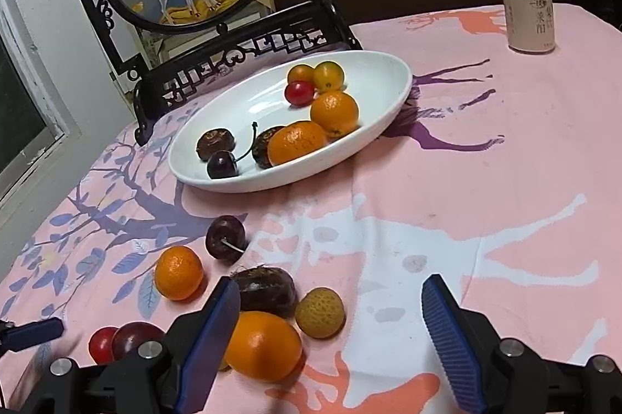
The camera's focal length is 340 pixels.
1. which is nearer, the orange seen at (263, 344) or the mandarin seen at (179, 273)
The orange is nearer the lens.
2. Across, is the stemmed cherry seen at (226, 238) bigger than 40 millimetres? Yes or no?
No.
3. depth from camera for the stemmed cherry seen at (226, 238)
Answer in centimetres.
That's 21.6 centimetres.
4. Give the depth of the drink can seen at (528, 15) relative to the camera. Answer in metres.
Its depth is about 0.308 metres.
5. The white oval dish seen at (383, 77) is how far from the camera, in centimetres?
I'd estimate 34.2 centimetres.
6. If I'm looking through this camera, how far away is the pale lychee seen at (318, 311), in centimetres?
Maybe 15.7 centimetres.
